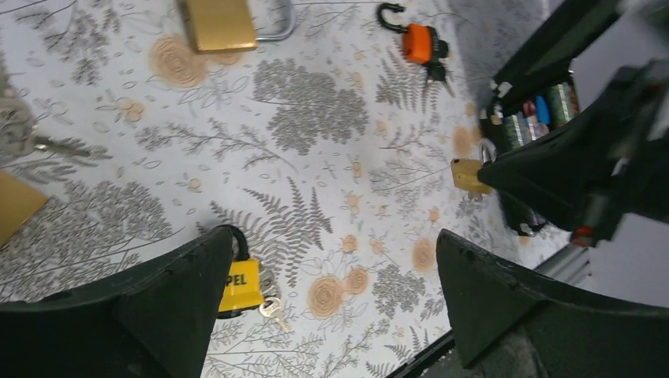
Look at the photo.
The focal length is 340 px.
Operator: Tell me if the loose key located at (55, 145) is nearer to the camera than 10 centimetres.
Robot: nope
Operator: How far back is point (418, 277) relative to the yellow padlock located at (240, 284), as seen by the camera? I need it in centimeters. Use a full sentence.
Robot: The distance from the camera to point (418, 277) exceeds that to the yellow padlock located at (240, 284) by 15.8 centimetres.
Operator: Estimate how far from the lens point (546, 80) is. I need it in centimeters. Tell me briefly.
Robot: Point (546, 80) has a depth from the camera of 56.1 centimetres.
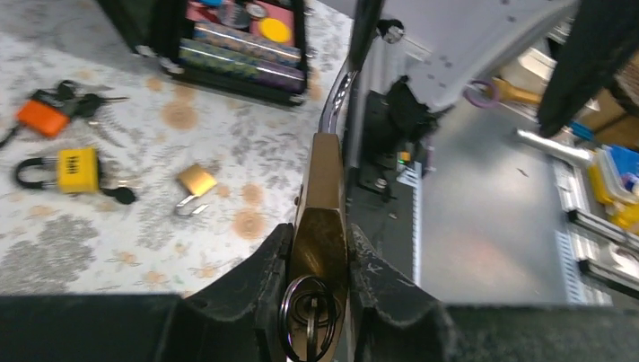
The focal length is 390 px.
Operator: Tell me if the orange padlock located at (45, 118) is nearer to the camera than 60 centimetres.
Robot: yep
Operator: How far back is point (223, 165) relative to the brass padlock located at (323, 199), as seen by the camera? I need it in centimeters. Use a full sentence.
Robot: The distance from the camera to point (223, 165) exceeds that to the brass padlock located at (323, 199) by 40.7 centimetres.
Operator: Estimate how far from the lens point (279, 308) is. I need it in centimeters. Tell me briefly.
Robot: Point (279, 308) has a depth from the camera of 10.5 centimetres.
